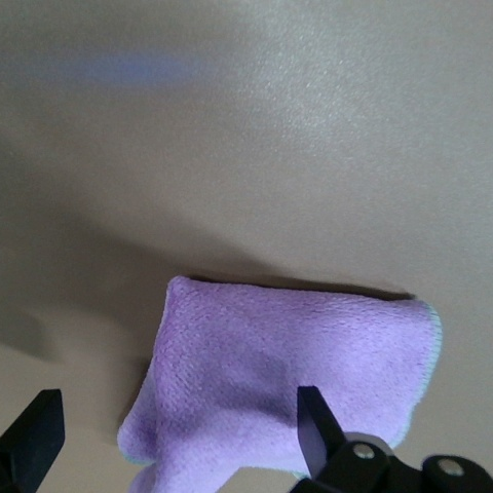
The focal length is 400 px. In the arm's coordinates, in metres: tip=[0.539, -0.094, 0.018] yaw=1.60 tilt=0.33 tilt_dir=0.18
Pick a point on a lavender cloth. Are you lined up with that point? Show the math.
Lavender cloth: at (213, 413)
Spot straight below the gripper: (181, 392)
Gap right in the image ≈ 0.012 m
Gap up in the image ≈ 0.003 m
Image right, in the arm's axes = (cos(yaw), sin(yaw)) = (cos(1.60), sin(1.60)) = (-0.029, 1.000)
Image up, in the arm's axes = (-sin(yaw), cos(yaw)) = (-1.000, -0.029)
Move = gap right · image right + gap up · image up = 0.012 · (-0.029, 1.000) + 0.003 · (-1.000, -0.029) = (-0.003, 0.012) m
Target = tip + move = (0.539, -0.094) + (-0.003, 0.012) = (0.536, -0.082) m
Length of the move = √((-0.003)² + 0.012²) = 0.012 m
Lined up (within 0.02 m)? 0.012 < 0.02, so yes
